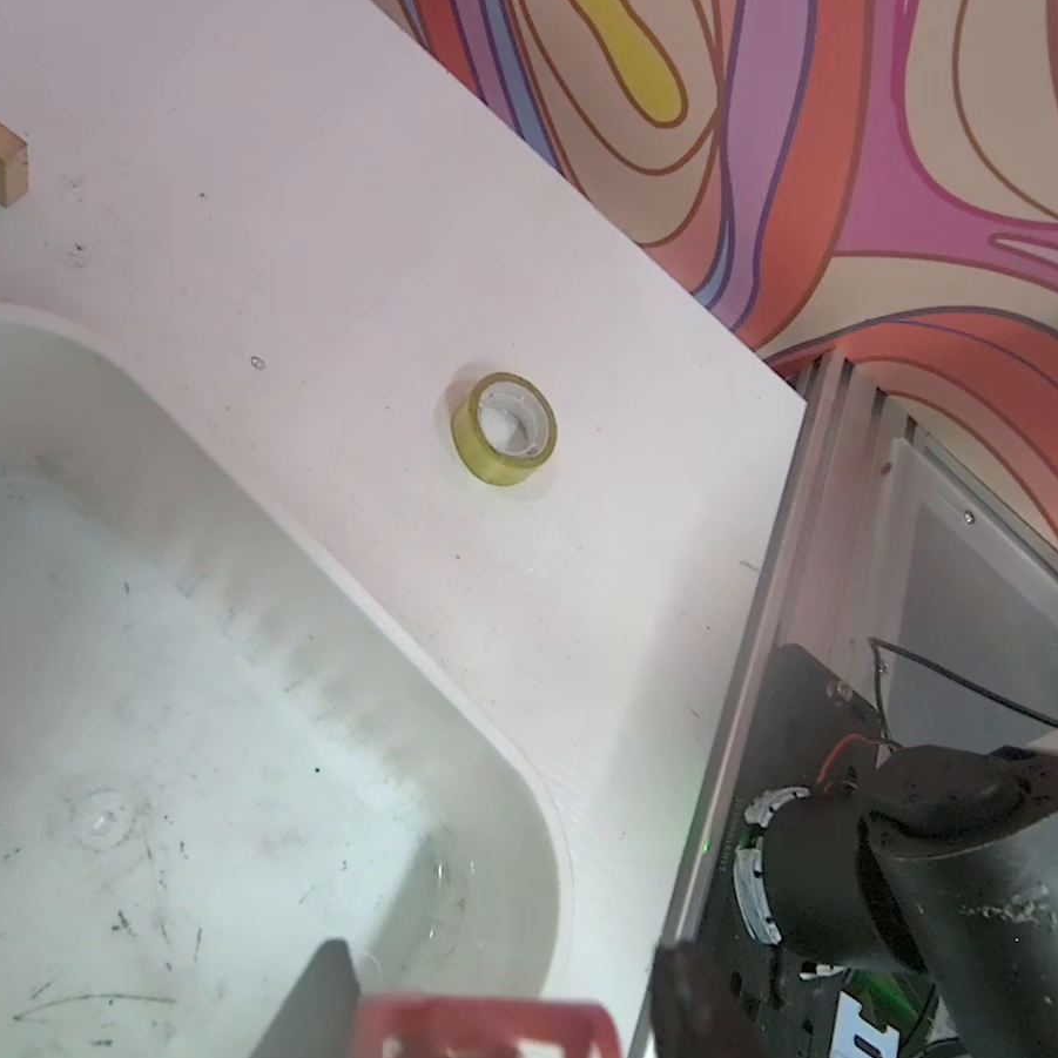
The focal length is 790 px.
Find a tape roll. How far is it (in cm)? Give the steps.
Pixel: (499, 424)
Opposite edges: (467, 467), (540, 393)
Size in the image = √((540 − 467)² + (467 − 393)²) = 104 px
Real size ≈ 4.8 cm
Distance = focal length × real size ÷ size in the image = 790 × 4.8 ÷ 104 = 36.5 cm
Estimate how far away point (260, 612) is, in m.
0.261
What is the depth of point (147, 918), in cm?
23.2
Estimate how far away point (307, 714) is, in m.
0.272
